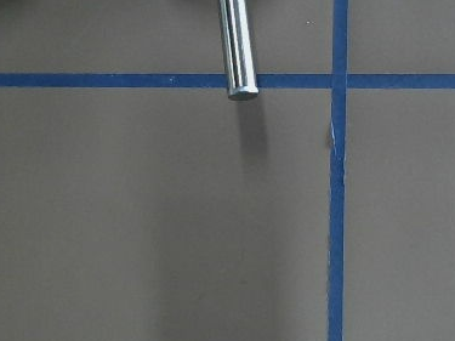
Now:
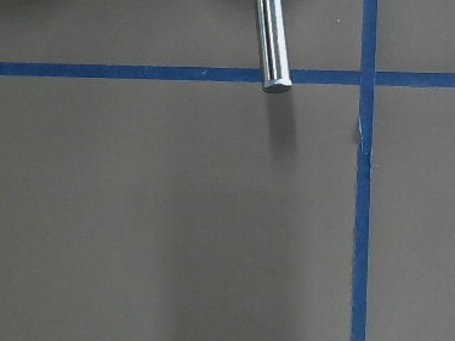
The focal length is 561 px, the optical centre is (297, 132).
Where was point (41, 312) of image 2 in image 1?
[11, 329]
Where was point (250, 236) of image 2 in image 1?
[223, 246]
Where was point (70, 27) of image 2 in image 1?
[33, 35]
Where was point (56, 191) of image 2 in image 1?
[23, 204]
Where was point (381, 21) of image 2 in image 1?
[352, 22]
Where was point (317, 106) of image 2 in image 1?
[288, 111]
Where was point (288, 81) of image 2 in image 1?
[253, 88]
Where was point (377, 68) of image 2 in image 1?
[349, 71]
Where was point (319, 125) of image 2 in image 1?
[291, 131]
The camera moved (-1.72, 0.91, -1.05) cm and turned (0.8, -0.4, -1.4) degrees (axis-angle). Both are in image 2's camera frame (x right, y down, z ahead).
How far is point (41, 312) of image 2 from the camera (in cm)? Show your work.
Match in image 1: (11, 329)
Lens distortion: small
Without the rotation = (11, 329) rotated by (-0.8, 0.4, 1.4) degrees = (10, 330)
Parallax in x = 10 − 41 = -31 px
Pixels from centre = 10 − 297 = -287 px
Depth = (focal length × move right − pixels from centre × move ahead) ÷ parallax = (561 × (-1.72) − (-287) × (-1.05)) ÷ (-31) = (-964.92 − 301.35) ÷ (-31) = -1266.27 ÷ (-31) = 40.8 cm
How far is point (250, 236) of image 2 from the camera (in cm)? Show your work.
Match in image 1: (223, 246)
Lens distortion: small
Without the rotation = (223, 246) rotated by (-0.8, 0.4, 1.4) degrees = (224, 252)
Parallax in x = 224 − 250 = -26 px
Pixels from centre = 224 − 297 = -73 px
Depth = (focal length × move right − pixels from centre × move ahead) ÷ parallax = (561 × (-1.72) − (-73) × (-1.05)) ÷ (-26) = (-964.92 − 76.65) ÷ (-26) = -1041.57 ÷ (-26) = 40.1 cm
